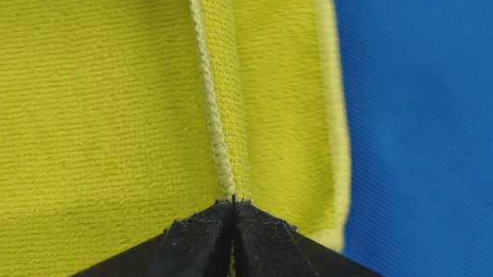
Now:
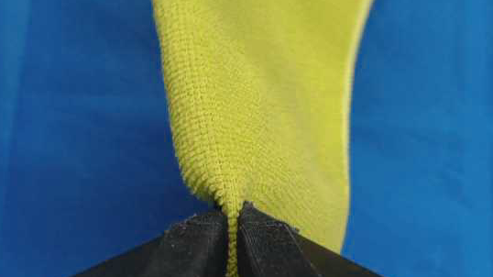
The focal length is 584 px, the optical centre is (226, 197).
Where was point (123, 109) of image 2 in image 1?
out of view
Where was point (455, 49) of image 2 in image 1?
out of view
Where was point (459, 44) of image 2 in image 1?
out of view
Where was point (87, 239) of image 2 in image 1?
out of view
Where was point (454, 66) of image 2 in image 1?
out of view
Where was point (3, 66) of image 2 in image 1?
out of view
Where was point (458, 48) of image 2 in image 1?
out of view
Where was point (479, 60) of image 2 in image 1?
out of view
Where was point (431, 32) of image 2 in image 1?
out of view
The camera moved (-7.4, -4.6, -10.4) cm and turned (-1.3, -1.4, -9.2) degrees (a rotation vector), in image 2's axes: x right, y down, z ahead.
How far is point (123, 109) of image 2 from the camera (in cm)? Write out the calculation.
In image 1: out of view, so can't triangulate
Depth by eye: about 25.6 cm
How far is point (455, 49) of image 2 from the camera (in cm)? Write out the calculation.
In image 1: out of view, so can't triangulate
Depth by eye: about 26.0 cm
